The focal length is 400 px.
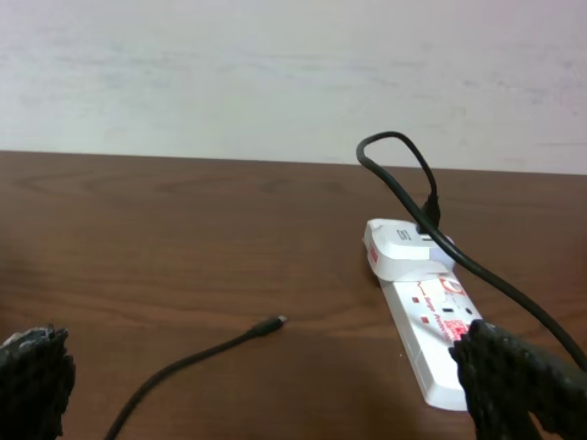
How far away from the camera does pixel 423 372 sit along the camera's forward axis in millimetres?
278

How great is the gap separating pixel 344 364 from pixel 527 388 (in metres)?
0.231

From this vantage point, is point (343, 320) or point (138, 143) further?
point (138, 143)

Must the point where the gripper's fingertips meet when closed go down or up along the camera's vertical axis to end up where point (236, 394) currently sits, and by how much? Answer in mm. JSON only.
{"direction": "down", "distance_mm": 83}

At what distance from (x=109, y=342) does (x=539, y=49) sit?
621 mm

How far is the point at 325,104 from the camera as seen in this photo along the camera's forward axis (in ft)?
1.870

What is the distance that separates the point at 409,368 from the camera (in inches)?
11.64

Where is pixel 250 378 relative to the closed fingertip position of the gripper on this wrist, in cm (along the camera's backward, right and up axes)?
(-18.1, -2.1, -7.6)

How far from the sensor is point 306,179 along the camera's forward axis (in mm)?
559

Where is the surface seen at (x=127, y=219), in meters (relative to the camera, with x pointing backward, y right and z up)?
(-0.439, -0.191, 0.001)

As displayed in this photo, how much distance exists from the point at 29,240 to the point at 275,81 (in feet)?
1.203

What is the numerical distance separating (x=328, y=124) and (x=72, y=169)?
375mm

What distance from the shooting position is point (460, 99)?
1.902 ft

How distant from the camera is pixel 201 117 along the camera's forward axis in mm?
568

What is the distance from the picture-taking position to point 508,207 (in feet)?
1.721

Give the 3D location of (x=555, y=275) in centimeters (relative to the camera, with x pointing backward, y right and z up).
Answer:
(-41.0, 25.3, -5.4)

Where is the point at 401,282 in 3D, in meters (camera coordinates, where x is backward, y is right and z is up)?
(-0.341, 0.089, -0.052)

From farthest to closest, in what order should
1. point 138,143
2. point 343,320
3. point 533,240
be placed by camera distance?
point 138,143 → point 533,240 → point 343,320

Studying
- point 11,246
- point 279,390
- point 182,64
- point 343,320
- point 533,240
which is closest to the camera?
point 279,390

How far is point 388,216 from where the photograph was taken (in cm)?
48.3

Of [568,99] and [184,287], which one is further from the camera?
[568,99]

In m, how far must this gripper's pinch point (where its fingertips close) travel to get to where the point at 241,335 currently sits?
0.223

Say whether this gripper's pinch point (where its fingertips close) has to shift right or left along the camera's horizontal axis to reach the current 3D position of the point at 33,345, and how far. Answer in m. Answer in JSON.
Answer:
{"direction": "left", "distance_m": 0.046}

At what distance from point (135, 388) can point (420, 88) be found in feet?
1.682

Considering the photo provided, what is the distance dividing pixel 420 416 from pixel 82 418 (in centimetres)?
21.6

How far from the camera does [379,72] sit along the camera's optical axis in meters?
0.553

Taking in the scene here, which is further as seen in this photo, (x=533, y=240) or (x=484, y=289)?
(x=533, y=240)
